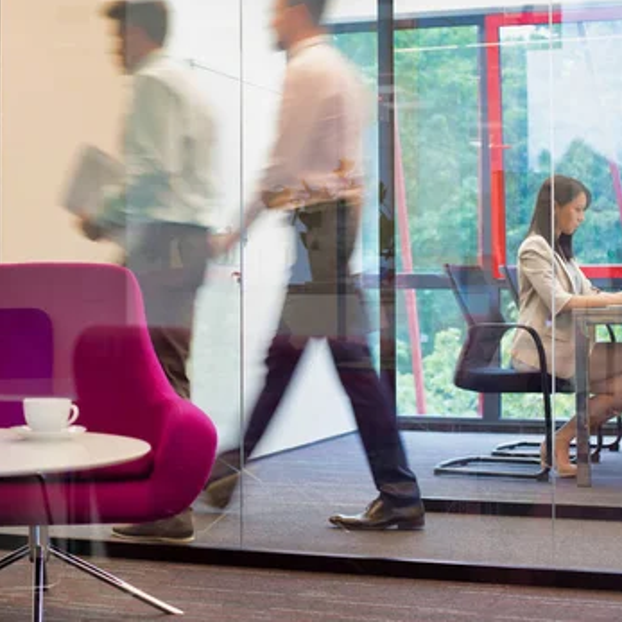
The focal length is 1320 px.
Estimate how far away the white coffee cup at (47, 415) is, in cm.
232.4
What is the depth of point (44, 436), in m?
2.254
